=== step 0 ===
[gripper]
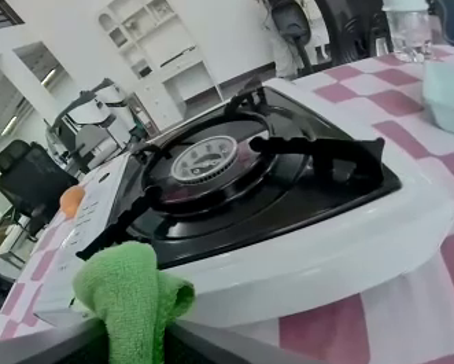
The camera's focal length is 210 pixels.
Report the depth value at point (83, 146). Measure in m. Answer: About 1.299 m
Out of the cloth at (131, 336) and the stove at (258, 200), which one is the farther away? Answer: The stove
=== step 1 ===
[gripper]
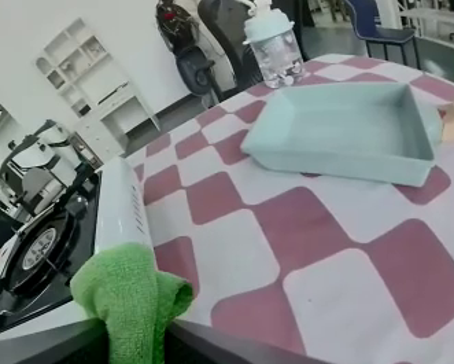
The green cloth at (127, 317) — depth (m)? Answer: About 0.061 m
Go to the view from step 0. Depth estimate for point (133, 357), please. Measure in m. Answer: About 0.058 m
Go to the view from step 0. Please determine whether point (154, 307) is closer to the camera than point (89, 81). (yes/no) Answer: Yes
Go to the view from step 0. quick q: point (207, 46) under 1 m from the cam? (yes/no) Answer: No
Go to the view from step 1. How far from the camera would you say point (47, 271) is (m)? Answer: About 0.137 m
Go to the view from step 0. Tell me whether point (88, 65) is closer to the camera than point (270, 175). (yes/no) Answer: No
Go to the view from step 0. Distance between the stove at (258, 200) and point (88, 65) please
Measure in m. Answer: About 3.708 m
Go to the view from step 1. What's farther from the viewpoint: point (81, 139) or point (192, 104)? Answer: Point (192, 104)
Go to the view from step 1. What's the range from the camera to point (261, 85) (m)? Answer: About 0.509 m
